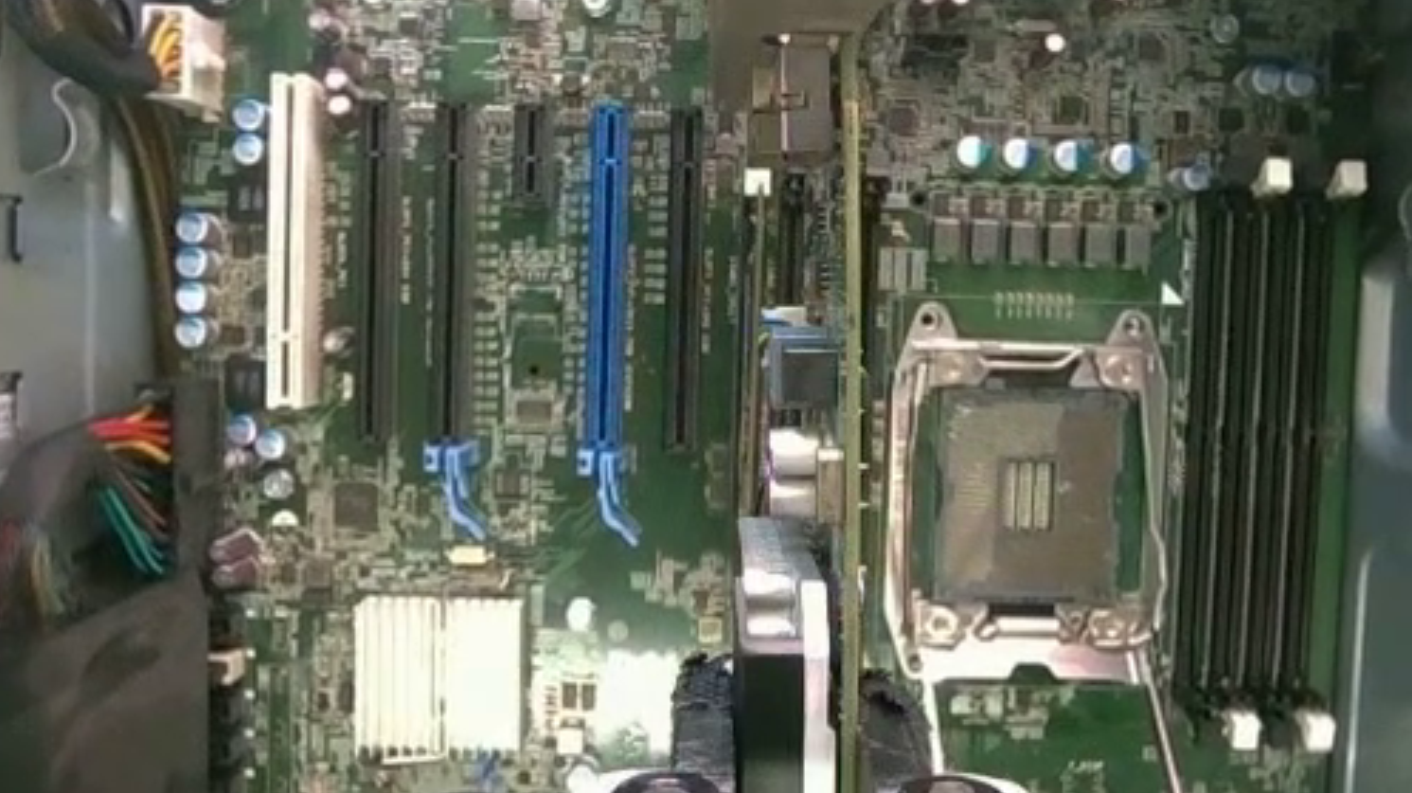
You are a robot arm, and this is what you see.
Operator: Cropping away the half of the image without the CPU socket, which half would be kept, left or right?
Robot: right
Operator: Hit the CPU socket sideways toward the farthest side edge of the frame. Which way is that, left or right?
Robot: left
